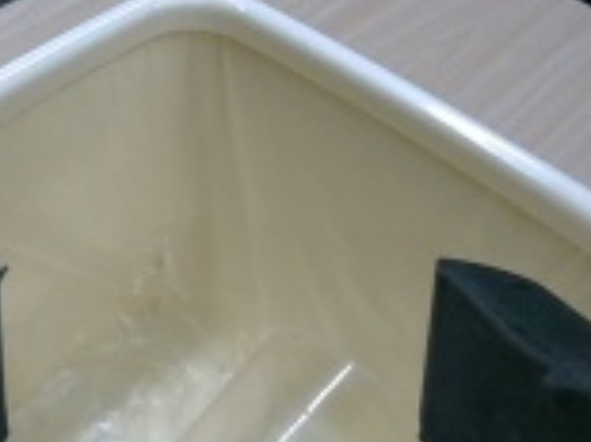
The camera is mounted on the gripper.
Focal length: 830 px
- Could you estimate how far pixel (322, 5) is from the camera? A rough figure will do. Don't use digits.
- Forty-eight centimetres.
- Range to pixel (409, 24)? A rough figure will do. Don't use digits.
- Forty-eight centimetres.
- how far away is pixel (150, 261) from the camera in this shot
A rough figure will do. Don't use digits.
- Twenty-eight centimetres.
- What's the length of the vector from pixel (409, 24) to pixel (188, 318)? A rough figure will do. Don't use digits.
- Twenty-five centimetres.
